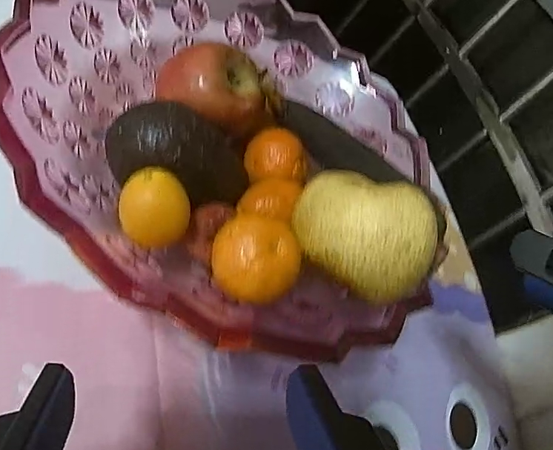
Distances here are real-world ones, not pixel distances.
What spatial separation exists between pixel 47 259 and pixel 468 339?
330mm

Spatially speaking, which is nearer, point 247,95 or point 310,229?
point 310,229

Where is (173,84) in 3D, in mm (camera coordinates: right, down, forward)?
(-54, -79, 242)

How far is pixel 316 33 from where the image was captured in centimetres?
32.9

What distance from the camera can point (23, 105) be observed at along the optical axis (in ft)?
0.566

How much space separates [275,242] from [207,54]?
121 mm

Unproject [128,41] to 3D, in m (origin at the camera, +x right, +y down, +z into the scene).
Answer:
(-0.089, -0.120, 0.266)

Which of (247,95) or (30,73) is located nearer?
(30,73)

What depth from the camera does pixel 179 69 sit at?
0.797 ft

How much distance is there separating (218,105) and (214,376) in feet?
0.470

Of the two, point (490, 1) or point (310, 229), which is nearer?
point (310, 229)

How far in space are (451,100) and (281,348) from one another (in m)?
0.534

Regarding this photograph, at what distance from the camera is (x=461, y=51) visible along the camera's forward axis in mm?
575

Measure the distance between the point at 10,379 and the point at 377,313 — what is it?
0.557 feet

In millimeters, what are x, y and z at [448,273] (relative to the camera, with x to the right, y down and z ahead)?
(156, 40, 387)

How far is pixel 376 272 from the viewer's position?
0.192m

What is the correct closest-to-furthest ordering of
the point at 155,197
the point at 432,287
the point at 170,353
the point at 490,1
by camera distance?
the point at 155,197 → the point at 170,353 → the point at 432,287 → the point at 490,1

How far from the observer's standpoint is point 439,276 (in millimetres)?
376

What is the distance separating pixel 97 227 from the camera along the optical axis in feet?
0.581

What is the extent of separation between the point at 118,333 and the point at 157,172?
0.079m

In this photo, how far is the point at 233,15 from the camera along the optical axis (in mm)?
312

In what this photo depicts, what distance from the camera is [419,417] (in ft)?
0.938

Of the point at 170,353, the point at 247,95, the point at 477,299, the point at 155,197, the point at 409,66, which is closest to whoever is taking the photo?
the point at 155,197
